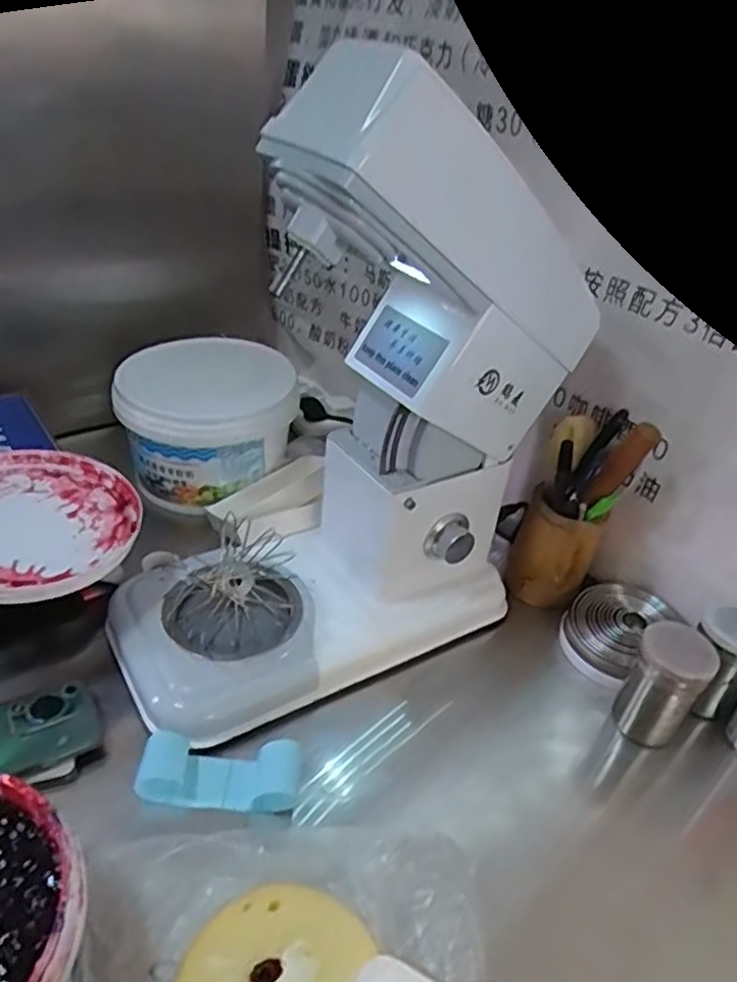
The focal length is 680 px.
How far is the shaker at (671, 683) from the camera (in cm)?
67.4
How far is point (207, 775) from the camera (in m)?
0.569
